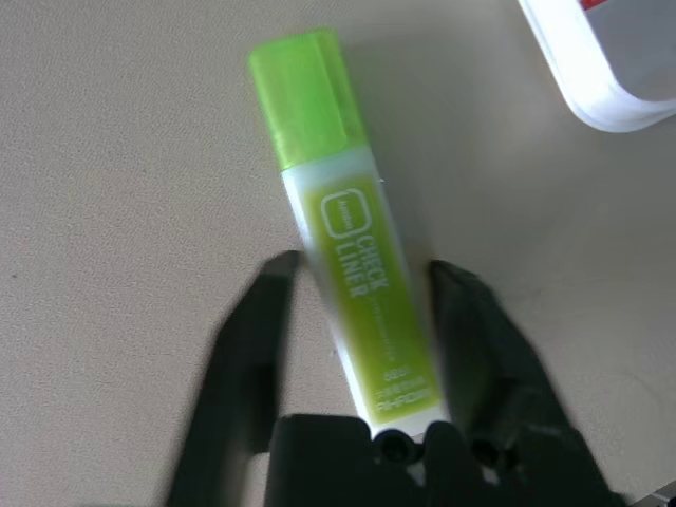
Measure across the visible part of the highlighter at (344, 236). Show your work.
True size: about 2.3 cm
Edges: (306, 249), (392, 222)
Apparent size = sqrt((392 - 306)^2 + (249 - 222)^2) = 90 px
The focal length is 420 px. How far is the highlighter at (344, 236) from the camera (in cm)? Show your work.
Depth = focal length * true size / apparent size = 420 * 2.3 / 90 = 10.7 cm
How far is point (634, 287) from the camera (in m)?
0.12
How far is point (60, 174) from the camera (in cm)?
11.7
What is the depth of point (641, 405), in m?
0.12
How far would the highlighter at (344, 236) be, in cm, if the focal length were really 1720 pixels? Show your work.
Depth = focal length * true size / apparent size = 1720 * 2.3 / 90 = 44.0 cm
